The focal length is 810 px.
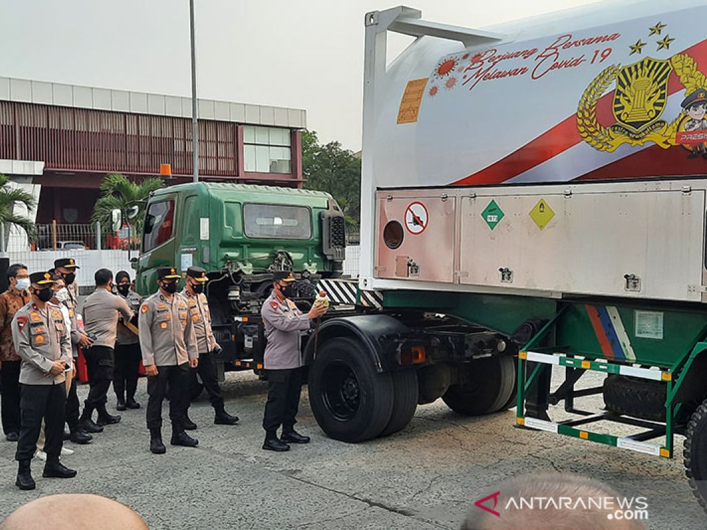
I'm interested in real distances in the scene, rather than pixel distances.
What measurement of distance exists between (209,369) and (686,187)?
5.62 meters

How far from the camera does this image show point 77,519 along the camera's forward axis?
147 cm

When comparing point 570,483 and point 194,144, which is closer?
point 570,483

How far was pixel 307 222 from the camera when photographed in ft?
37.3

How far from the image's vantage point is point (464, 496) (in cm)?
617

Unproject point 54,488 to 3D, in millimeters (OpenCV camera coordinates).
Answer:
(-2431, 1815, 6524)

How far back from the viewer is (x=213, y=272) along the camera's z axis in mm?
10346

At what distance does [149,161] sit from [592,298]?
3645 cm

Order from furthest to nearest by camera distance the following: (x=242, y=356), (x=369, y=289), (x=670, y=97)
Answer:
(x=242, y=356)
(x=369, y=289)
(x=670, y=97)

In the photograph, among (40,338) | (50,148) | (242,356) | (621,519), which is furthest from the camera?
(50,148)

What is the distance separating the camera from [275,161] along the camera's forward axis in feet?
146

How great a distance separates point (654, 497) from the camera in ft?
20.2

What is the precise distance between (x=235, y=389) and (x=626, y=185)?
687cm

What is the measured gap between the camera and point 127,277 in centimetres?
1094

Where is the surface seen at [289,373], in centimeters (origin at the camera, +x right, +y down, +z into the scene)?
(-62, 106, 788)

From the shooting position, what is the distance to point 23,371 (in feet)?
21.9

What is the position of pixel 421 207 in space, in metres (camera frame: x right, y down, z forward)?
(0.60, -0.51, 7.17)

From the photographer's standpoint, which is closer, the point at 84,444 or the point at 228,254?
the point at 84,444

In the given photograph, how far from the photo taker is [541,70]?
6289mm

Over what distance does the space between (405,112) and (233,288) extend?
401cm

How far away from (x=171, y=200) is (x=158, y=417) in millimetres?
4073

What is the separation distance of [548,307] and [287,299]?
2723 mm

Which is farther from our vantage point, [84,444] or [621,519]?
[84,444]
